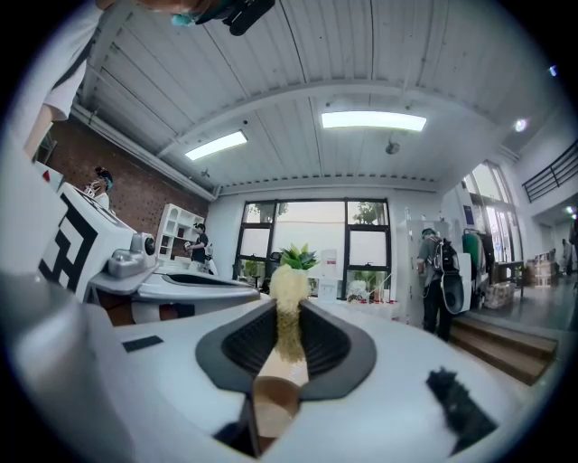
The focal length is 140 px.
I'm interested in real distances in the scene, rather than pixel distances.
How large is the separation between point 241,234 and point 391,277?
3.590m

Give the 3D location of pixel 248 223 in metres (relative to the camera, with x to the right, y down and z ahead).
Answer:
(-1.127, -0.235, 3.456)

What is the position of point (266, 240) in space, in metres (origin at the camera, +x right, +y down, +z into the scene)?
(-0.607, 0.201, 3.264)

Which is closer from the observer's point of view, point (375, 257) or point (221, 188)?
point (375, 257)

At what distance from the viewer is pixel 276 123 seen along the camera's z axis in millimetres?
1665

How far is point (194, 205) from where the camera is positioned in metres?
3.185

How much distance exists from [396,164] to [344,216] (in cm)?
152.2

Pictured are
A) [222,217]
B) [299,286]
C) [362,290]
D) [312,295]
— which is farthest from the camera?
[222,217]

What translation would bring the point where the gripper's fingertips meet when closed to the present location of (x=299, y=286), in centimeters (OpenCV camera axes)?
(1.4, -0.7, 0.7)

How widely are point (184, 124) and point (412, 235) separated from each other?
13.647 feet

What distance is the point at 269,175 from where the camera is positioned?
2.999m

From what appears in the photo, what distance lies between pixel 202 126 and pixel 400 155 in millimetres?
3216

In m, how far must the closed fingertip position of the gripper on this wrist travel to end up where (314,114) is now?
2.160

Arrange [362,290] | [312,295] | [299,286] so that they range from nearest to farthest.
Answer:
1. [299,286]
2. [362,290]
3. [312,295]

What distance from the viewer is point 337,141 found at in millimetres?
1874

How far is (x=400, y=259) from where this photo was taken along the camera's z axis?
79.57 inches

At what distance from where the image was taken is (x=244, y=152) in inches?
89.31

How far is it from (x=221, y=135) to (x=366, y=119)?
7.065 feet

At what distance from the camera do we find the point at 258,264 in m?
3.176

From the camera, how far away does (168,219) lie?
89.16 inches

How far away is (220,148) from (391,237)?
3.511 metres

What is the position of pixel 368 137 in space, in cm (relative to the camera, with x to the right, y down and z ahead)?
(118.5, -147.2, 166.5)

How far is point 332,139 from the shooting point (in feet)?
6.096

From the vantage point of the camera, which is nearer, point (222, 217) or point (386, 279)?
point (386, 279)

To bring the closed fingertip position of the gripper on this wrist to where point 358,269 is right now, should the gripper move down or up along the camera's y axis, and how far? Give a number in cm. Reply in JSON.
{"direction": "down", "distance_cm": 69.0}

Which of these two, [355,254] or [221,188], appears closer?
[355,254]

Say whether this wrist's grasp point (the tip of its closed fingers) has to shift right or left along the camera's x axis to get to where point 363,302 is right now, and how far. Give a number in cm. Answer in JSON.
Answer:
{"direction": "right", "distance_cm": 126.6}
